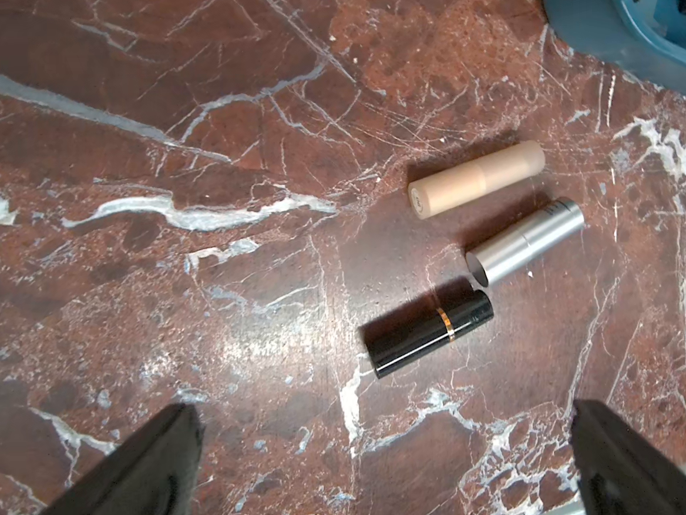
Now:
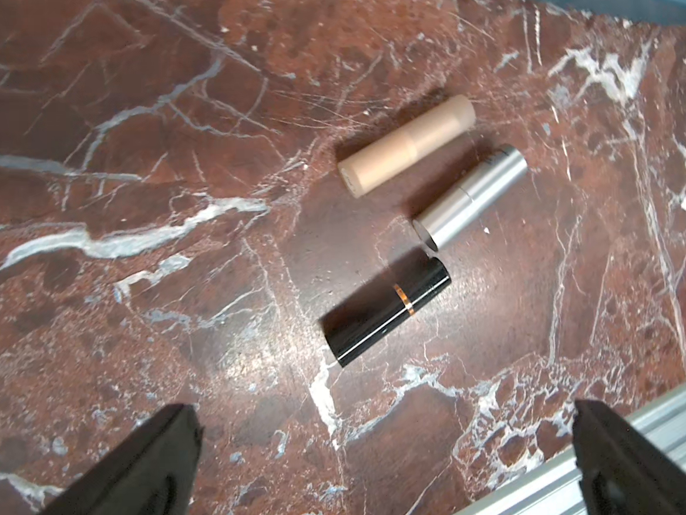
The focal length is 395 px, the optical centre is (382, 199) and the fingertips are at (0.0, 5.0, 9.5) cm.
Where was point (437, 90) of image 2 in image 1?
[510, 132]
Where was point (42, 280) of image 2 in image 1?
[123, 237]
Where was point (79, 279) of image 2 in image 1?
[156, 243]
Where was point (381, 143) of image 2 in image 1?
[454, 172]
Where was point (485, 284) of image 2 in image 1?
[519, 325]
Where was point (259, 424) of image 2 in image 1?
[287, 417]
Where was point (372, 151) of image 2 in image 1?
[445, 178]
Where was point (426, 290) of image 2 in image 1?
[468, 320]
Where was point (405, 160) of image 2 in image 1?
[473, 193]
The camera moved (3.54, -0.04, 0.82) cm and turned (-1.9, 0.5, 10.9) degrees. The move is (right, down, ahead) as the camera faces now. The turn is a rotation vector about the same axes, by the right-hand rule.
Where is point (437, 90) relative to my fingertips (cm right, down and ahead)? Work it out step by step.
In image 1: (510, 132)
Lens distortion: small
Corrected for the turn = (510, 132) rotated by (1.9, -0.5, -10.9) degrees = (491, 96)
Disparity in x = 491 - 437 = 54 px
Pixels from centre = 491 - 382 = 109 px
Depth = (focal length * move right - pixels from centre * move ahead) / disparity = (395 * 3.54 - 109 * 0.82) / 54 = (1398.3 - 89.38) / 54 = 1308.92 / 54 = 24.2 cm
Right of the camera ~ 3.4 cm
Down from the camera ~ -6.3 cm
From the fingertips = (right, down, depth) - fingertips = (3.4, -6.3, 24.2) - (0.0, 5.0, 9.5) = (3.4, -11.3, 14.7) cm
Between the fingers? no
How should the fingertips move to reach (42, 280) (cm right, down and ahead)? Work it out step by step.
In image 1: (123, 237)
Lens distortion: small
Corrected for the turn = (123, 237) rotated by (1.9, -0.5, -10.9) degrees = (130, 273)
Disparity in x = 130 - 42 = 88 px
Pixels from centre = 130 - 382 = -252 px
Depth = (focal length * move right - pixels from centre * move ahead) / disparity = (395 * 3.54 - (-252) * 0.82) / 88 = (1398.3 - (-206.64)) / 88 = 1604.94 / 88 = 18.2 cm
Right of the camera ~ -15.7 cm
Down from the camera ~ 3.5 cm
From the fingertips = (right, down, depth) - fingertips = (-15.7, 3.5, 18.2) - (0.0, 5.0, 9.5) = (-15.7, -1.5, 8.7) cm
Between the fingers? no
